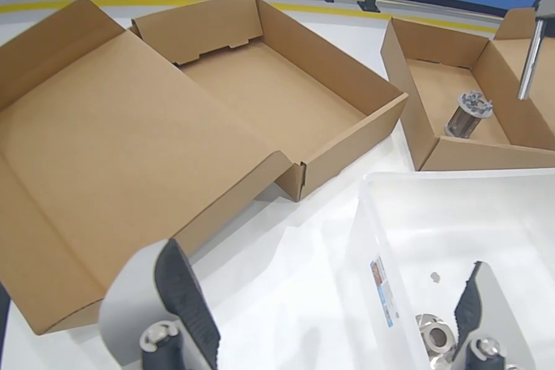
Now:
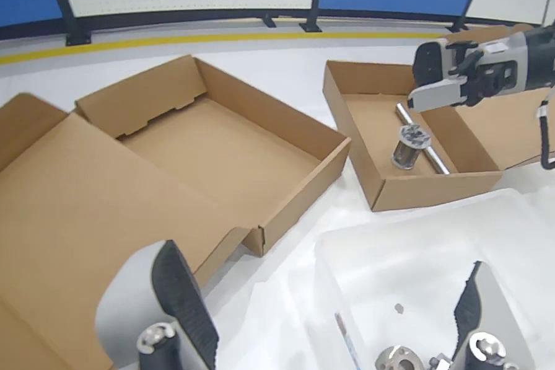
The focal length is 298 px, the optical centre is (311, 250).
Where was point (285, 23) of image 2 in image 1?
[343, 0]
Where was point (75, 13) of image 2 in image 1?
out of view
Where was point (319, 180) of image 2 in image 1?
[368, 132]
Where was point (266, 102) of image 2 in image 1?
[323, 49]
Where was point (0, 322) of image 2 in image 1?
[27, 216]
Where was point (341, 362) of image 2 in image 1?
[368, 320]
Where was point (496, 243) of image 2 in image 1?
[550, 229]
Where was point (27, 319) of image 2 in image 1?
[54, 219]
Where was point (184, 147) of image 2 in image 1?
[232, 85]
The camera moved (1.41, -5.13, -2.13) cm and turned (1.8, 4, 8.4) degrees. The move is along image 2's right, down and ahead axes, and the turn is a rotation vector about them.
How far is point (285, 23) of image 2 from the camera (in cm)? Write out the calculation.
Same point in image 1: (343, 0)
Lens distortion: too large to triangulate
Depth ≈ 177.1 cm
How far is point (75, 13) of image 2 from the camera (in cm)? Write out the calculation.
Same point in image 1: out of view, so can't triangulate
Depth ≈ 132.1 cm
